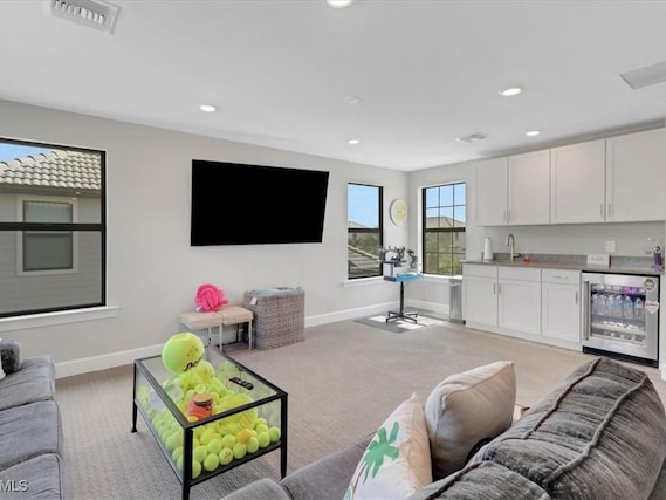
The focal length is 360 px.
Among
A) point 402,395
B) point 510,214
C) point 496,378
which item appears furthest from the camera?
point 510,214

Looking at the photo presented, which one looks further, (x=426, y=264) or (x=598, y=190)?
(x=426, y=264)

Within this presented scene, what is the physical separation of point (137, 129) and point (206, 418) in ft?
10.3

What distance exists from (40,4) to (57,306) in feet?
8.44

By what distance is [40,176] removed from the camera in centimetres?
326

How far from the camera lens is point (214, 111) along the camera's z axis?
3.30 metres

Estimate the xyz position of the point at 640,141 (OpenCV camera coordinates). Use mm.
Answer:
(3102, -1098, 3736)

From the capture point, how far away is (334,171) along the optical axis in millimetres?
5320

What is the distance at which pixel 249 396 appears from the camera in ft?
6.31

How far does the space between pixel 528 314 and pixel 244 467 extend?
3.75 meters

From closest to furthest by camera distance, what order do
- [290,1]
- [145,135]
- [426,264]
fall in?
[290,1], [145,135], [426,264]

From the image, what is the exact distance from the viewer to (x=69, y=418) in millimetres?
2486

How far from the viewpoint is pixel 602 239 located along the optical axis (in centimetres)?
434

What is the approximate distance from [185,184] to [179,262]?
0.86 meters

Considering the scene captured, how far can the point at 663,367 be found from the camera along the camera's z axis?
3379mm

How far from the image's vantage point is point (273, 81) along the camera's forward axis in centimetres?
268

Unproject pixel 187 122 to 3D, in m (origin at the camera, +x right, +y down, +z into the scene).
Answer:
(-1.46, -1.28, 3.58)

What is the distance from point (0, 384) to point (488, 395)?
250 cm

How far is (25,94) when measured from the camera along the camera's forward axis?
283 centimetres

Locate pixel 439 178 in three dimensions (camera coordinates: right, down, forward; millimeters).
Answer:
(1740, -1171, 5969)

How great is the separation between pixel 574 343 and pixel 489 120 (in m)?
2.62

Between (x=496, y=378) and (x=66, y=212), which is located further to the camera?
(x=66, y=212)

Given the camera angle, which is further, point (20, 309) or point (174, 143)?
point (174, 143)
